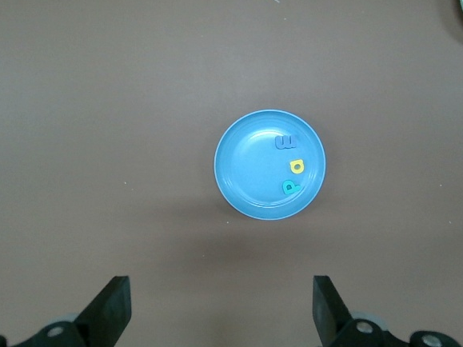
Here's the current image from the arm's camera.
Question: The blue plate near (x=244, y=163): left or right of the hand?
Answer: Right.

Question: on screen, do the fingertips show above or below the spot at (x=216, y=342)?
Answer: Above.

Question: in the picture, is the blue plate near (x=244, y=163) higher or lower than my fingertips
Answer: Higher.

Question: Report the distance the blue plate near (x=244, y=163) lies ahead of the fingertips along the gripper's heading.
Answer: Approximately 0.406 m.

